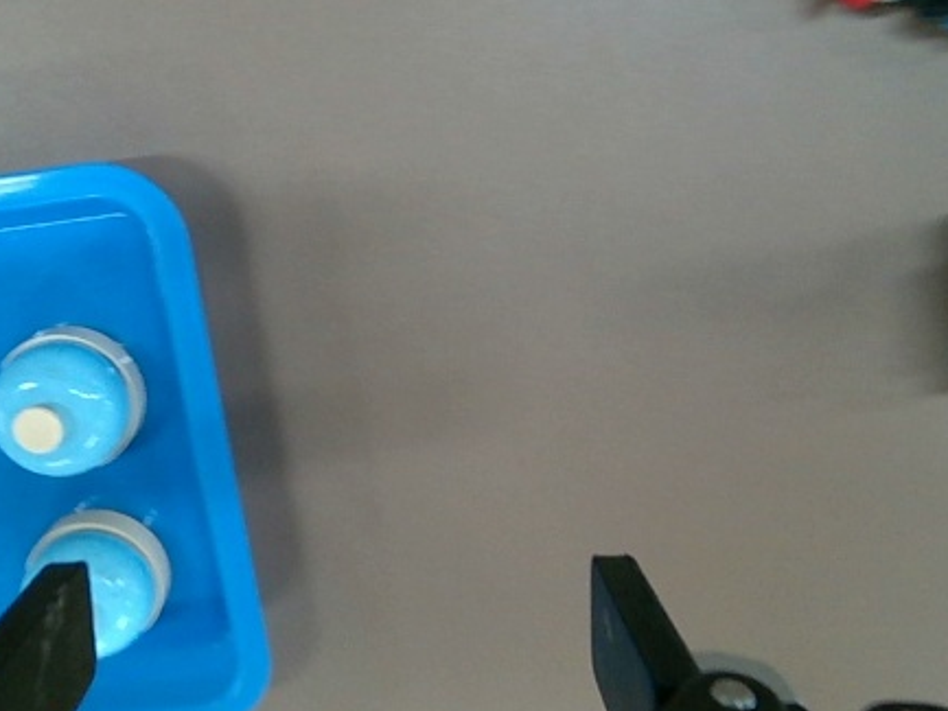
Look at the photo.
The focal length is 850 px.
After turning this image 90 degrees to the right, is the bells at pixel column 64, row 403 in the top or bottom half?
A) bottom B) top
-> B)
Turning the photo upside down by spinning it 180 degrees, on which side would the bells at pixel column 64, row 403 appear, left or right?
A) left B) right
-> B)
